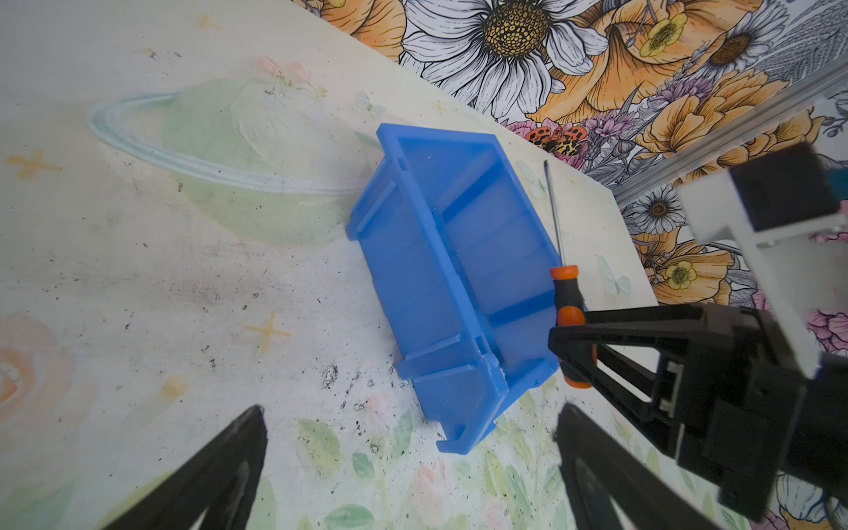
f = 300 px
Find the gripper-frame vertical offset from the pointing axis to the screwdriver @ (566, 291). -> down by 2.8 centimeters
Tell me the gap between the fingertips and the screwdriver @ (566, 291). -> 16.1 centimeters
